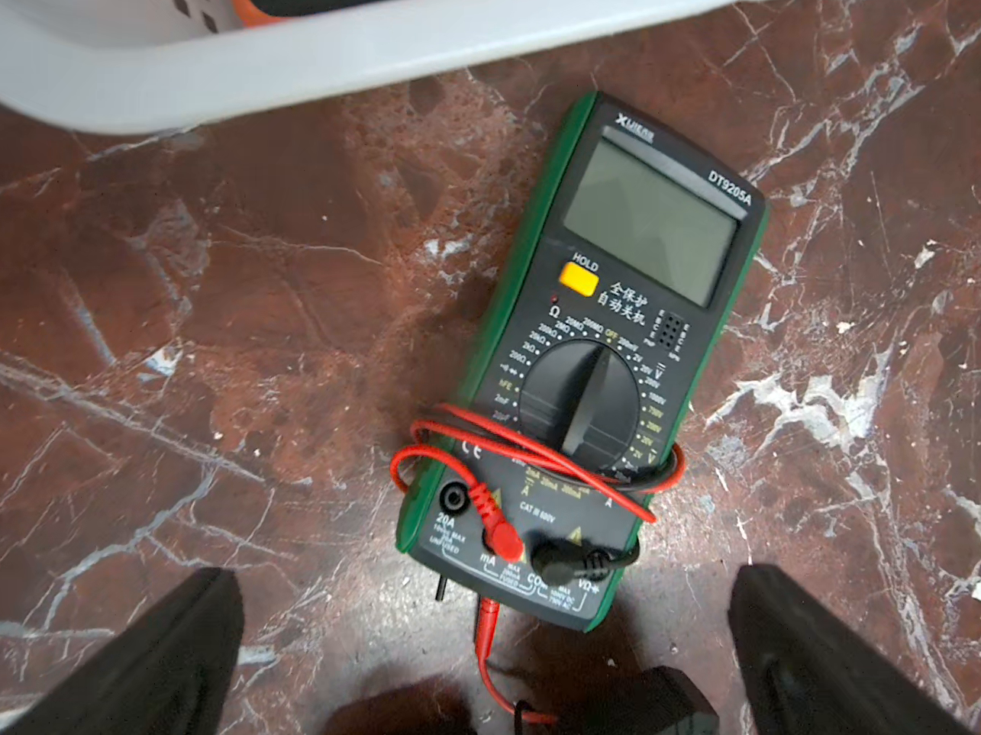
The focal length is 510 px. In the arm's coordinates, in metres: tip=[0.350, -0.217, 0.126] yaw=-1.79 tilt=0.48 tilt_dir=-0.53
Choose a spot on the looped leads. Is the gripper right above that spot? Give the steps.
Looped leads: pixel (517, 440)
Where the gripper would land: (449, 464)
Offset right in the image ≈ 0.022 m
Offset up in the image ≈ 0.007 m
Image right, in the arm's axes = (cos(yaw), sin(yaw)) = (cos(-1.79), sin(-1.79)) = (-0.217, -0.976)
Image up, in the arm's axes = (-sin(yaw), cos(yaw)) = (0.976, -0.217)
Move = offset right × image right + offset up × image up = 0.022 × (-0.217, -0.976) + 0.007 × (0.976, -0.217) = (0.002, -0.023) m
Goal = tip + move = (0.350, -0.217) + (0.002, -0.023) = (0.352, -0.240) m
Distance to move = √(0.002² + (-0.023)²) = 0.023 m
Lined up (within 0.02 m)? 0.023 ≥ 0.02, so no
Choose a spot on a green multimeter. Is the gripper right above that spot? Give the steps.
Green multimeter: pixel (588, 362)
Where the gripper would land: (449, 464)
Offset right in the image ≈ 0.050 m
Offset up in the image ≈ 0.029 m
Image right, in the arm's axes = (cos(yaw), sin(yaw)) = (cos(-1.79), sin(-1.79)) = (-0.217, -0.976)
Image up, in the arm's axes = (-sin(yaw), cos(yaw)) = (0.976, -0.217)
Move = offset right × image right + offset up × image up = 0.050 × (-0.217, -0.976) + 0.029 × (0.976, -0.217) = (0.017, -0.055) m
Goal = tip + move = (0.350, -0.217) + (0.017, -0.055) = (0.367, -0.272) m
Distance to move = √(0.017² + (-0.055)²) = 0.058 m
Lined up (within 0.02 m)? 0.058 ≥ 0.02, so no
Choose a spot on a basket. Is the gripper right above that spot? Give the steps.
Basket: pixel (547, 17)
Where the gripper would land: (449, 464)
Offset right in the image ≈ 0.014 m
Offset up in the image ≈ 0.103 m
Image right, in the arm's axes = (cos(yaw), sin(yaw)) = (cos(-1.79), sin(-1.79)) = (-0.217, -0.976)
Image up, in the arm's axes = (-sin(yaw), cos(yaw)) = (0.976, -0.217)
Move = offset right × image right + offset up × image up = 0.014 × (-0.217, -0.976) + 0.103 × (0.976, -0.217) = (0.097, -0.036) m
Goal = tip + move = (0.350, -0.217) + (0.097, -0.036) = (0.447, -0.253) m
Distance to move = √(0.097² + (-0.036)²) = 0.103 m
Lined up (within 0.02 m)? 0.103 ≥ 0.02, so no
